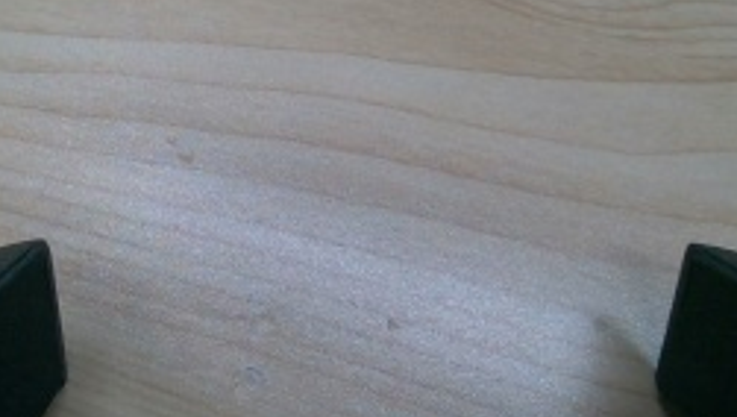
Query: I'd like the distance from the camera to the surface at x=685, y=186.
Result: 11.7 centimeters.
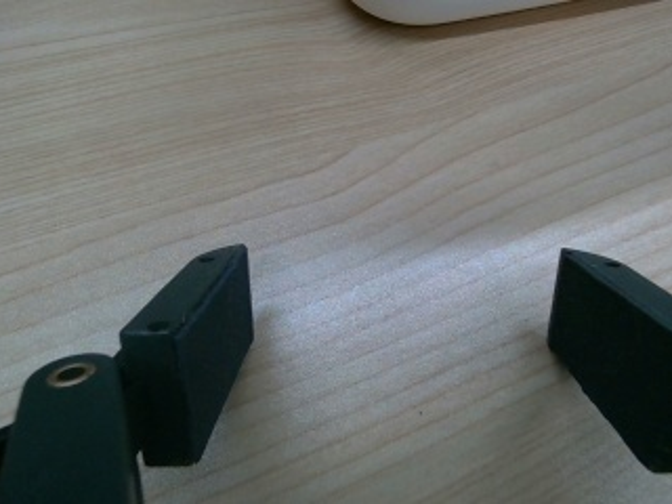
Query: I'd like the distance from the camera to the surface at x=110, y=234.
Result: 12.4 centimeters.
